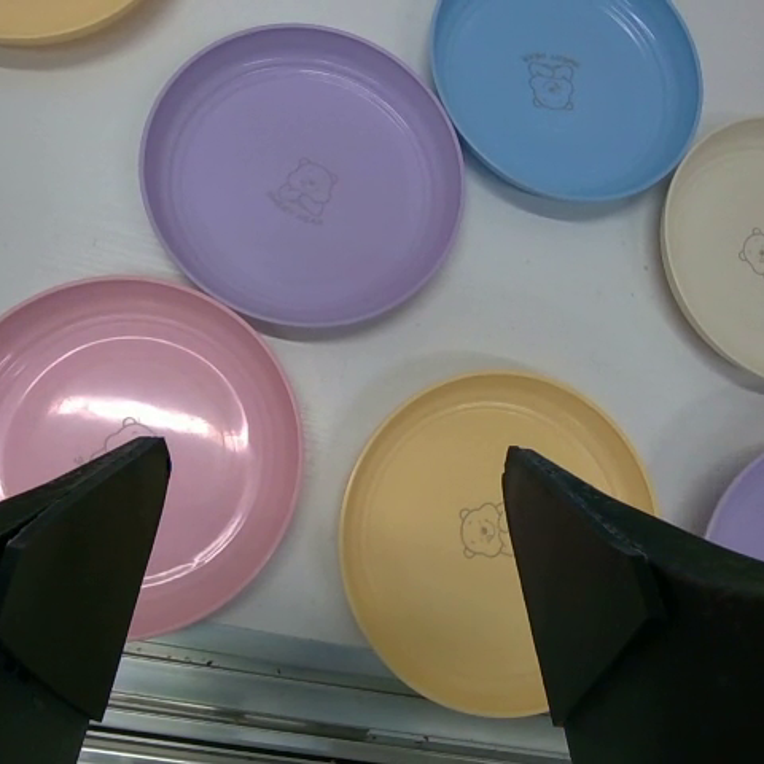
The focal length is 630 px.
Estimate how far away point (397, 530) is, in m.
0.377
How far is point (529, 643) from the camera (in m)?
0.379
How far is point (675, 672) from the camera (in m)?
0.069
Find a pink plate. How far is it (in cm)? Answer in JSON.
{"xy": [96, 365], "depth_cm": 36.0}
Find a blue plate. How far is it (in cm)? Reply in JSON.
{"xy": [573, 96], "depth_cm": 44.5}
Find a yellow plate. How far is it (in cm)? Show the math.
Position in the image: (425, 549)
Edge pixels: (402, 678), (561, 384)
Apparent span = sqrt((561 - 402)^2 + (678 - 384)^2) = 334 px
Real span ≈ 19.7 cm
Depth = focal length * real span / apparent span = 630 * 19.7 / 334 = 37.2 cm
